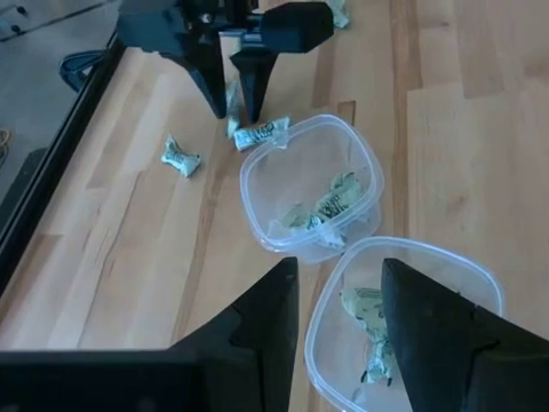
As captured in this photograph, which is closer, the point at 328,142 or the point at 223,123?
the point at 328,142

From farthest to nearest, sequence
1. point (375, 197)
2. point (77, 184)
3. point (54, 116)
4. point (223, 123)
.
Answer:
1. point (54, 116)
2. point (77, 184)
3. point (223, 123)
4. point (375, 197)

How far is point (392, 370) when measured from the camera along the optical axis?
0.658ft

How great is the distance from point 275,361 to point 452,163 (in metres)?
0.23

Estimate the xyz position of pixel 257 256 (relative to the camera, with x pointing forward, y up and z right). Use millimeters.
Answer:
(286, -39, -12)

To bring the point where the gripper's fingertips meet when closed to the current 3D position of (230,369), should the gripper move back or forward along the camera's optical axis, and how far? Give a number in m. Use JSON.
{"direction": "back", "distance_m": 0.064}

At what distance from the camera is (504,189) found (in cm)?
22.8

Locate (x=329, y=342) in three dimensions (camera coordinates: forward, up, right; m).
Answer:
(0.230, -0.086, 0.035)

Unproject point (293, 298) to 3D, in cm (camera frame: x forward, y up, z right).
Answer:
(8.6, -2.1, 0.5)

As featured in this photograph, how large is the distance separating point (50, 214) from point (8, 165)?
2.59 meters

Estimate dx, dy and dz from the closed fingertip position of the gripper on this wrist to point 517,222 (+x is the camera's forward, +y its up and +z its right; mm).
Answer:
(107, 10, 130)

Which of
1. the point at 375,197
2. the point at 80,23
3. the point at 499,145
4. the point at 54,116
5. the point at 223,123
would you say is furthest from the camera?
the point at 80,23

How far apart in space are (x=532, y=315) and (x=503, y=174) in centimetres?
9.3

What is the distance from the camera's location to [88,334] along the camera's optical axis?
12.68 inches

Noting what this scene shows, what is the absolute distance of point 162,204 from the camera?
14.24 inches

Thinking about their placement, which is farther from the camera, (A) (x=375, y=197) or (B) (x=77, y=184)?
(B) (x=77, y=184)

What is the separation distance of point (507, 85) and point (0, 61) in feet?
14.38

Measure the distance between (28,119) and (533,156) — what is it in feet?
10.57

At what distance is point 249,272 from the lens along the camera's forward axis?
28.3cm

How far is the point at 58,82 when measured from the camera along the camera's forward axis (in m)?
2.87

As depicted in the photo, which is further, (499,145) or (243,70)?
(243,70)

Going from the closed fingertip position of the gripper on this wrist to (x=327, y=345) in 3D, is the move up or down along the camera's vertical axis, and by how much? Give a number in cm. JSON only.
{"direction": "down", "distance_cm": 6.7}

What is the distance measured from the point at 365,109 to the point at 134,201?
241mm

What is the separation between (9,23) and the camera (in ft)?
12.11

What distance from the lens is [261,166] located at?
332 mm

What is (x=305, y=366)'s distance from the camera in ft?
0.75

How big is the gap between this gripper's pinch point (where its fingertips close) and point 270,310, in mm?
41
